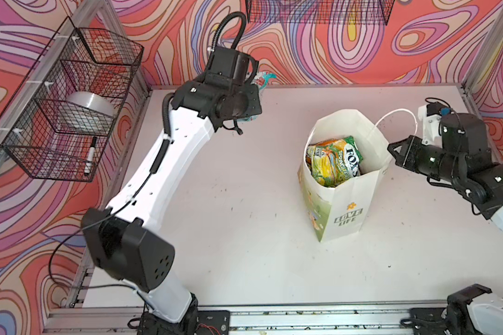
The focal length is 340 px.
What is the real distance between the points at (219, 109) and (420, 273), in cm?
64.8
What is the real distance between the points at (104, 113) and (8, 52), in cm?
20.8
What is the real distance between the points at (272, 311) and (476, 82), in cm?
103.5
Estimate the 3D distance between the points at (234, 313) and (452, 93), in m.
1.013
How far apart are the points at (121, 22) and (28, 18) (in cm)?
35.3
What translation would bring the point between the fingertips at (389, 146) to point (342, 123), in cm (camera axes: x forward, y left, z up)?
6.3, 9.8, 5.1
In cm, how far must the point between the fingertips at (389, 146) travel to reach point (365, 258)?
30.4
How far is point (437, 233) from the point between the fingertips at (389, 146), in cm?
32.8
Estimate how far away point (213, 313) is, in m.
0.759
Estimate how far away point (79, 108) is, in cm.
70.3
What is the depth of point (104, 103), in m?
0.748
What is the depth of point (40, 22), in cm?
76.0
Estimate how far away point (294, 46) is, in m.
1.157
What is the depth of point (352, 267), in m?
0.841
